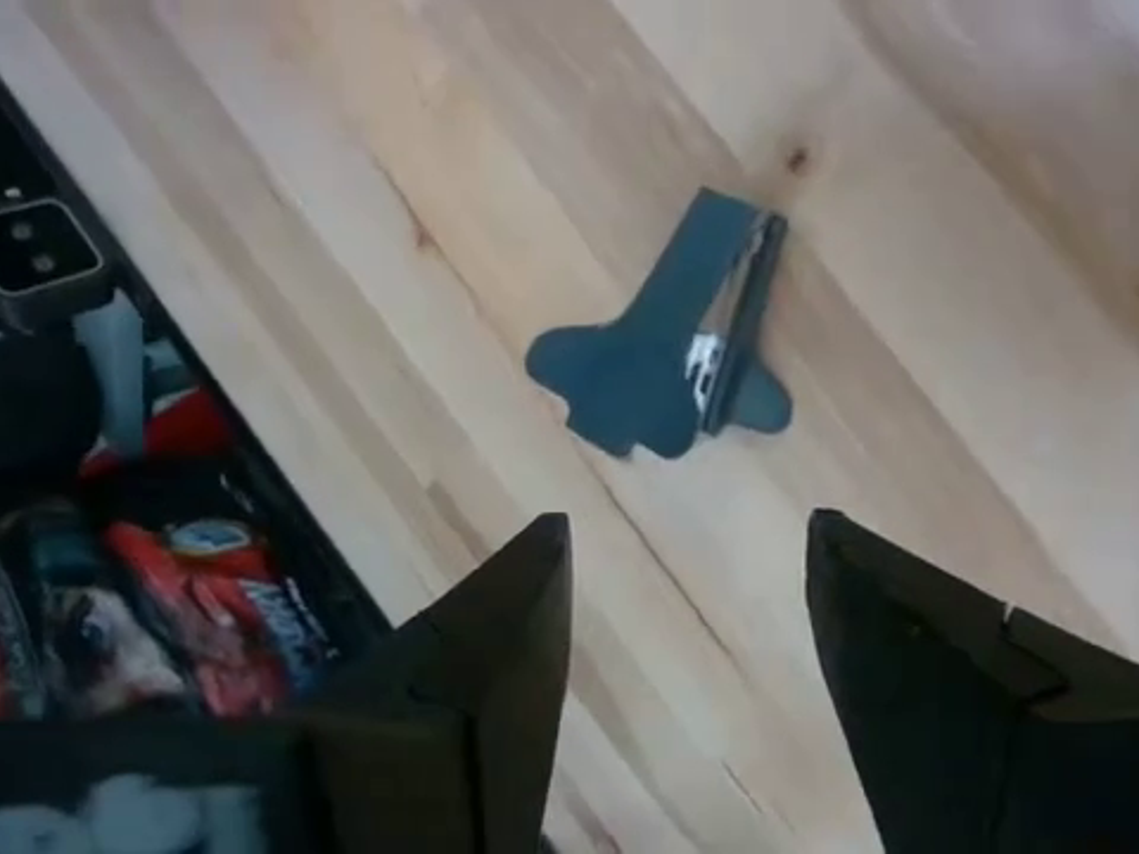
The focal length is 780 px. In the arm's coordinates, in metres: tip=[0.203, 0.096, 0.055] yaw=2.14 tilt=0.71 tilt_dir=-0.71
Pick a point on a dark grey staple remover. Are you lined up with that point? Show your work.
Dark grey staple remover: pixel (672, 357)
Where the gripper would land, going straight down: (894, 389)
Error right in the picture: about -0.027 m
Error up in the picture: about 0.011 m
Picture right, in the arm's axes = (cos(yaw), sin(yaw)) = (cos(2.14), sin(2.14)) = (-0.539, 0.842)
Picture up, in the arm's axes = (-sin(yaw), cos(yaw)) = (-0.842, -0.539)
Move = error right * picture right + error up * picture up = -0.027 * (-0.539, 0.842) + 0.011 * (-0.842, -0.539) = (0.005, -0.029) m
New position = tip + move = (0.203, 0.096) + (0.005, -0.029) = (0.208, 0.067) m
Length of the move = sqrt(0.005^2 + (-0.029)^2) = 0.029 m
Lined up (within 0.02 m)? 0.029 >= 0.02, so no
